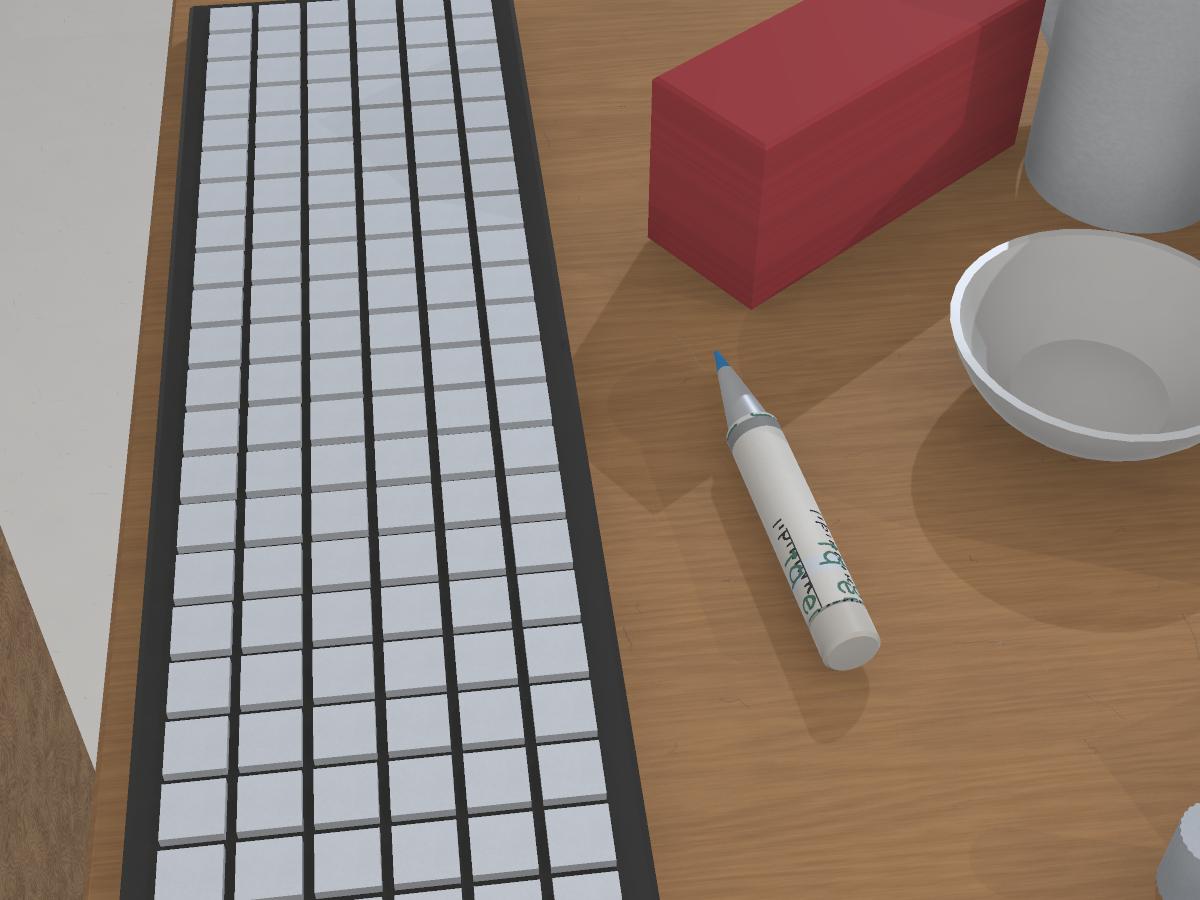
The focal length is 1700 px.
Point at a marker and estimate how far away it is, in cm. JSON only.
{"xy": [796, 529], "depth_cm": 48.8}
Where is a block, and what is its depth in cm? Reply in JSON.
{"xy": [829, 130], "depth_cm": 54.7}
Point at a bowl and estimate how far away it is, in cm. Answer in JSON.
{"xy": [1086, 341], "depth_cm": 56.1}
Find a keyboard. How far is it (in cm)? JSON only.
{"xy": [372, 488], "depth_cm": 50.2}
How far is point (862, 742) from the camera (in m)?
0.458
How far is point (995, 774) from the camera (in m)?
0.451
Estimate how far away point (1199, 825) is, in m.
0.412
